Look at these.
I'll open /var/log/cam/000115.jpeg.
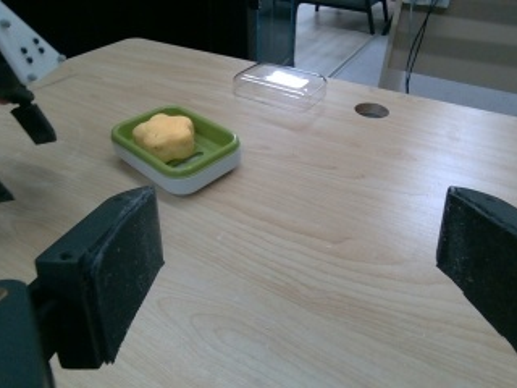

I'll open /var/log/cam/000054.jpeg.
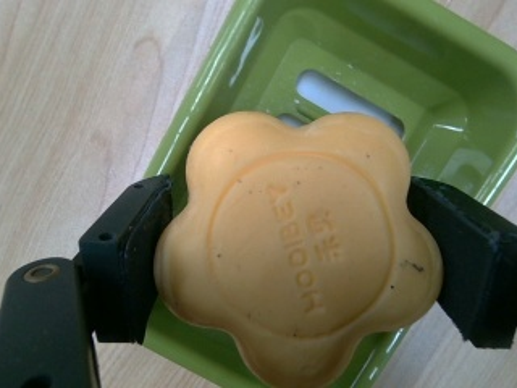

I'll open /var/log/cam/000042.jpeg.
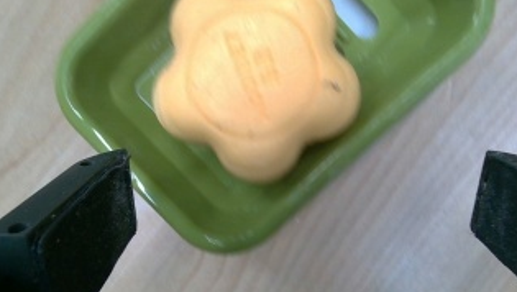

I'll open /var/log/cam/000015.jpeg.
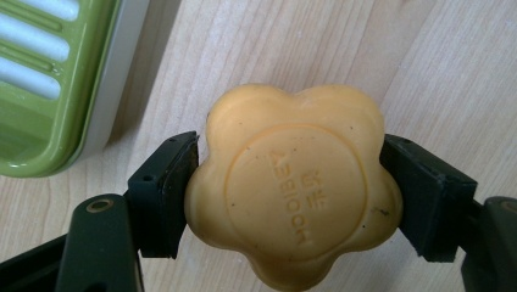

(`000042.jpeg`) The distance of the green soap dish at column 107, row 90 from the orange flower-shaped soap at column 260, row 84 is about 6.3 cm.
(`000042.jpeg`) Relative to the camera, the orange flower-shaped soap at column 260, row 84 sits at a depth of 10.0 cm.
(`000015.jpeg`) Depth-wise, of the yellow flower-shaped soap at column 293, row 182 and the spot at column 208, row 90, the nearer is the yellow flower-shaped soap at column 293, row 182.
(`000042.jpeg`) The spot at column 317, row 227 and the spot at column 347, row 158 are 4.8 cm apart.
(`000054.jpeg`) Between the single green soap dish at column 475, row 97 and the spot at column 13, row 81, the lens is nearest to the single green soap dish at column 475, row 97.
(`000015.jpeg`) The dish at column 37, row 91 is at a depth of 11.4 cm.
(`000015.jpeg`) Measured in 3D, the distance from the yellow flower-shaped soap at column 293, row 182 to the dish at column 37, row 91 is 12.0 cm.
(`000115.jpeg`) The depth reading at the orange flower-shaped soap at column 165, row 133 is 36.7 cm.
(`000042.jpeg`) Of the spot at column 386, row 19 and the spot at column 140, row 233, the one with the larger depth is the spot at column 140, row 233.
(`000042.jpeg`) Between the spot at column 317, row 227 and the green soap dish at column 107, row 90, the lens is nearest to the green soap dish at column 107, row 90.
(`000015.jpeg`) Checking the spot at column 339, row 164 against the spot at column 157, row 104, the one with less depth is the spot at column 339, row 164.
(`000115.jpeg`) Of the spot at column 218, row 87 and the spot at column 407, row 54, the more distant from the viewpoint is the spot at column 407, row 54.
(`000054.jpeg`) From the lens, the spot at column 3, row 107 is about 13.6 cm away.
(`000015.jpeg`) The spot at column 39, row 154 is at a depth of 9.5 cm.
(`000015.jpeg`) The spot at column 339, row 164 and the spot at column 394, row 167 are 2.6 cm apart.
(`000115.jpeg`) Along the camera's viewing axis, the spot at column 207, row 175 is 34.8 cm out.
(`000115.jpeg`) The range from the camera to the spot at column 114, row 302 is 7.3 cm.
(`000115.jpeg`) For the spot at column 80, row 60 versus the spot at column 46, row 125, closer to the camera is the spot at column 46, row 125.
